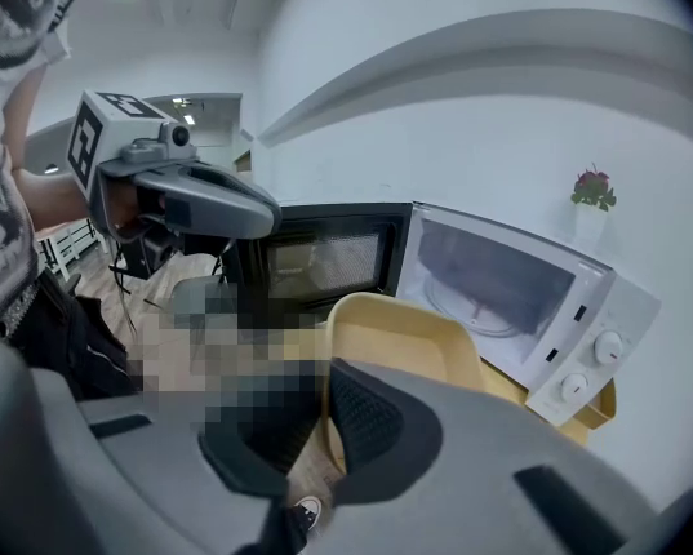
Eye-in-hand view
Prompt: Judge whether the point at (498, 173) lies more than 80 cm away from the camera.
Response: No

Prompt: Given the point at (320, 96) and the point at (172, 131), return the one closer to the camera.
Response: The point at (172, 131)

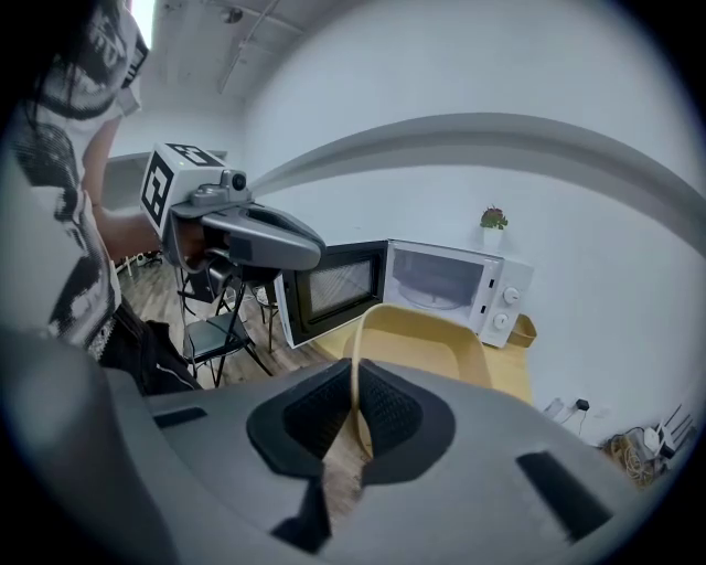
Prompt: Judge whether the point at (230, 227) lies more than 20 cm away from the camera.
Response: No

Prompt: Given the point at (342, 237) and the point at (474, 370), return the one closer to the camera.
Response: The point at (474, 370)

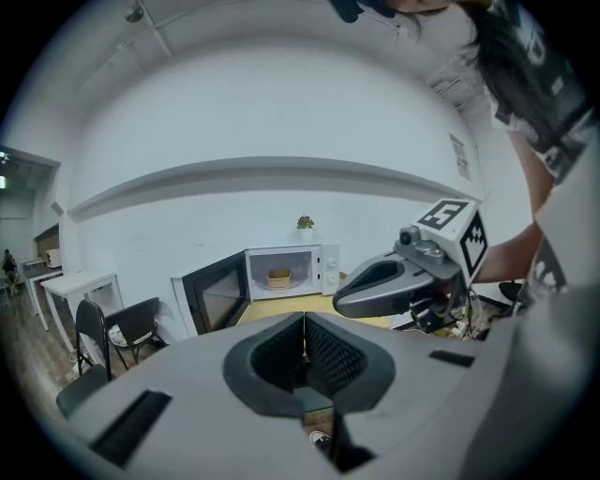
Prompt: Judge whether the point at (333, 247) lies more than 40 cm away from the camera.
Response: Yes

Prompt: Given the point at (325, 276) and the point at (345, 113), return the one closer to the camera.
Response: The point at (325, 276)

